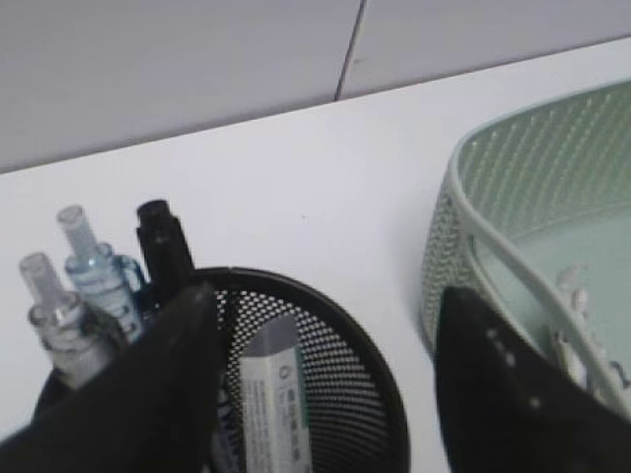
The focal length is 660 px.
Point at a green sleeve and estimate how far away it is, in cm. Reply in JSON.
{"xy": [279, 410], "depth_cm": 16.7}
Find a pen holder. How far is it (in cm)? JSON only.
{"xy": [340, 396], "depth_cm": 17.1}
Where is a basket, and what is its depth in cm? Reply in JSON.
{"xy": [554, 182], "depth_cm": 31.2}
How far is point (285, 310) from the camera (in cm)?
18.2
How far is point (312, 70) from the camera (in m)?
0.376
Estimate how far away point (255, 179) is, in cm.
33.3
